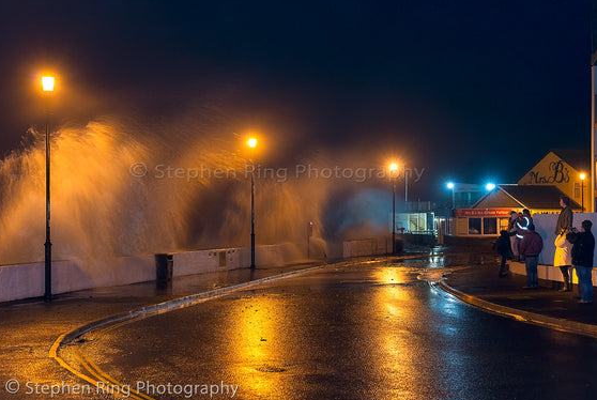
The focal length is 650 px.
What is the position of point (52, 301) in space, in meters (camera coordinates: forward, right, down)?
(16.47, -6.19, 2.55)

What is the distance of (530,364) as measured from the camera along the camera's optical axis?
8777 mm

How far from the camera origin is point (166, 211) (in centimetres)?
3790

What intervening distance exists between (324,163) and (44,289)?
5219 cm

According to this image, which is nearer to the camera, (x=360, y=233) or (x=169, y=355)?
(x=169, y=355)

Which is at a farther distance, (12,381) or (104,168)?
(104,168)

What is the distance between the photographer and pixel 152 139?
136 ft

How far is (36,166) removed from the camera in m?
28.2

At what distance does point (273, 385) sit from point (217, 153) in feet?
136

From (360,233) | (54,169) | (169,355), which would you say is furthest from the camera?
(360,233)

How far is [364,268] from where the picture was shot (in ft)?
96.5

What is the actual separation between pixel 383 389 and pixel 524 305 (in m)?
8.21

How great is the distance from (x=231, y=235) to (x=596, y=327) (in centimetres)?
3766

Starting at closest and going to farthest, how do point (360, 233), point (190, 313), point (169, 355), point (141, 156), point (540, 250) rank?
point (169, 355) < point (190, 313) < point (540, 250) < point (141, 156) < point (360, 233)

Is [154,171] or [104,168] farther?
[154,171]

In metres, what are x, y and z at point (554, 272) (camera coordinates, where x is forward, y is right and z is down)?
(18.55, 7.27, 2.05)

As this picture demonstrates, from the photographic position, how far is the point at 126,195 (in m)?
33.1

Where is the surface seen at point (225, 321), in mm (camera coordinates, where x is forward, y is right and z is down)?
(13319, -1493, 2472)

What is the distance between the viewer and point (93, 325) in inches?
509

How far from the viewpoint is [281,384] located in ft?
25.6

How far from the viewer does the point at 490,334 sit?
1135 cm

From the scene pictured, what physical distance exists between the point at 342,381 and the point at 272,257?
76.8 feet

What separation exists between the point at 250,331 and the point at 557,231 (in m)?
9.42
